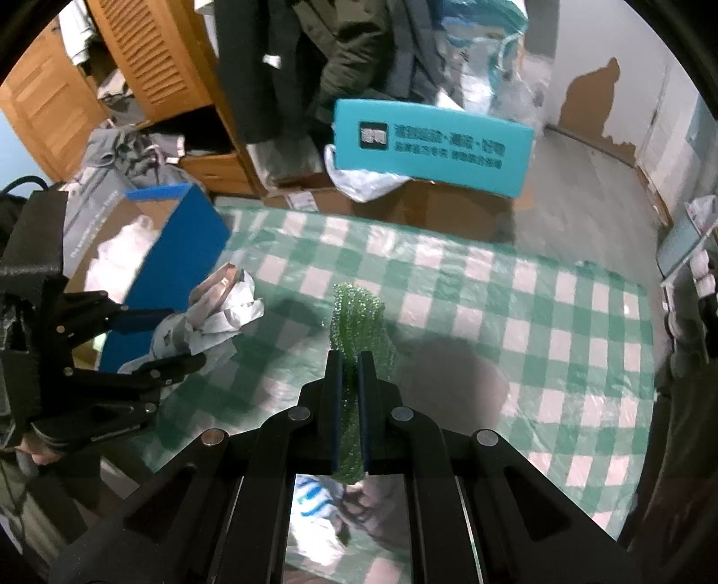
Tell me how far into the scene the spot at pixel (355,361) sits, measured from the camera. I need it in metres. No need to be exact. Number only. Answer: 0.13
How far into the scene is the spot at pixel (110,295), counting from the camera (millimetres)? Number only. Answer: 232
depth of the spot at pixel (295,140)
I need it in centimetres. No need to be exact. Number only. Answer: 74
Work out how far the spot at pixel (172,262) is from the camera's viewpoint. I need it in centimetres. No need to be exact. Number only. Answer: 28
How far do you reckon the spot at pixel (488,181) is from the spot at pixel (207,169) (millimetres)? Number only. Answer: 933
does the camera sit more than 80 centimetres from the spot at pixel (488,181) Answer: no
